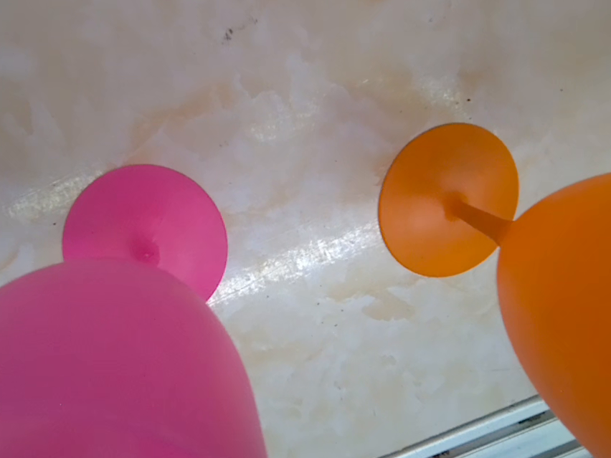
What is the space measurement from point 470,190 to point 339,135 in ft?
0.24

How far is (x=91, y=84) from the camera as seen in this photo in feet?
0.65

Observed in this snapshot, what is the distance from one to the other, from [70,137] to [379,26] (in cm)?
14.2

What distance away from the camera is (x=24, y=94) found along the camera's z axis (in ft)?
0.64

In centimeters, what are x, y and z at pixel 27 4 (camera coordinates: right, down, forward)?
(-11.0, -8.3, 18.6)

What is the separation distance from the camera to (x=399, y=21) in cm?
21.8

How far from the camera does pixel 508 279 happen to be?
15.0 centimetres

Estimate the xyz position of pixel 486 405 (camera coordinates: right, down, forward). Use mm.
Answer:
(108, 99, 294)

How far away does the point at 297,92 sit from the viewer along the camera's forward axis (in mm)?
217

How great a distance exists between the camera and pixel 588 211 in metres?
0.13

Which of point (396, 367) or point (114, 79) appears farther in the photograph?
point (396, 367)

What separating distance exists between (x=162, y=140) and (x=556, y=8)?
0.627 ft

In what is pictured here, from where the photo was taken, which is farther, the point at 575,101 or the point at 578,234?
the point at 575,101

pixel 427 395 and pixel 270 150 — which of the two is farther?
pixel 427 395

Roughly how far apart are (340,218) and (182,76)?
3.80 inches

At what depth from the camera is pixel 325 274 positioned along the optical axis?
9.71 inches

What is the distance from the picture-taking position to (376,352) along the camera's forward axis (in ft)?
0.88

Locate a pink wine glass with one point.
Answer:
[29,435]
